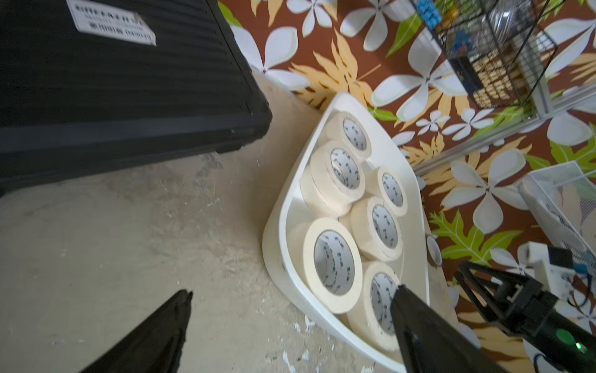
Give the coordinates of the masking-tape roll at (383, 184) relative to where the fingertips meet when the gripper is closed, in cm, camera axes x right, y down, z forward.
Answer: (19.8, -4.8, 37.6)
